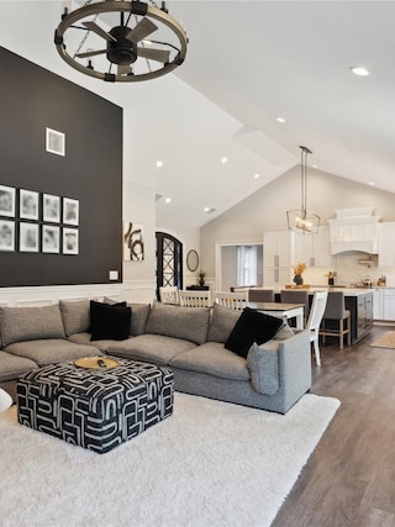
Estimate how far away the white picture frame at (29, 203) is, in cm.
481.6
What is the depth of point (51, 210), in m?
5.090
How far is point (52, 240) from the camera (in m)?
5.074
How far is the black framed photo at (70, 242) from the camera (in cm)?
534.0
